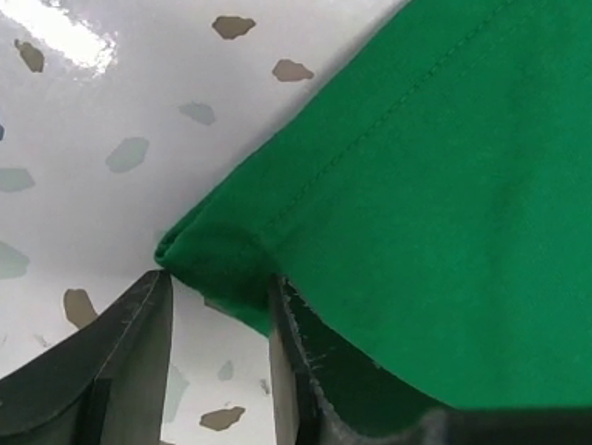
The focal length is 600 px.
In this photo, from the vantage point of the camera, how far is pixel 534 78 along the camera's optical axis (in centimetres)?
14.0

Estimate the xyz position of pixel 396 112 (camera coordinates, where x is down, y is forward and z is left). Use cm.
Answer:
(-2.6, 14.0, -2.3)

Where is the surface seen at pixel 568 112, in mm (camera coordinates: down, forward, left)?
(-26, 144, -64)

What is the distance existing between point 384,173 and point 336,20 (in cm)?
3.8

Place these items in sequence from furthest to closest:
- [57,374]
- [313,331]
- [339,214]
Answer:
1. [339,214]
2. [313,331]
3. [57,374]

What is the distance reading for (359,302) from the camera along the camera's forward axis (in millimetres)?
162

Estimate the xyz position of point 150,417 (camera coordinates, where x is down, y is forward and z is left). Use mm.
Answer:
(37, 115, 28)

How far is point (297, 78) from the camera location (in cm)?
13.5

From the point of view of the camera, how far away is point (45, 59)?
0.128 metres

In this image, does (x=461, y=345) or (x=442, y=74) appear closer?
(x=442, y=74)

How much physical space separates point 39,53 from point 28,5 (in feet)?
0.034

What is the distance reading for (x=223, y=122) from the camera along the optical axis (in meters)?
0.138

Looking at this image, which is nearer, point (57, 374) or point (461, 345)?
point (57, 374)

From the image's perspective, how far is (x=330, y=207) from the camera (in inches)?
5.86

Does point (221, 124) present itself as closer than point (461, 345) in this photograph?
Yes

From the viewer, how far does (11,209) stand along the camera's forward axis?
142 mm

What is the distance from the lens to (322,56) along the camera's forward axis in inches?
5.26

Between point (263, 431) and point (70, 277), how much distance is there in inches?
2.89

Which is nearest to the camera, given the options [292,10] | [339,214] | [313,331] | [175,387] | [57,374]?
[57,374]

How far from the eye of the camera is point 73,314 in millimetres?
157

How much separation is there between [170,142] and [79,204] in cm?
2.8

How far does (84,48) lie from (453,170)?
0.297 feet
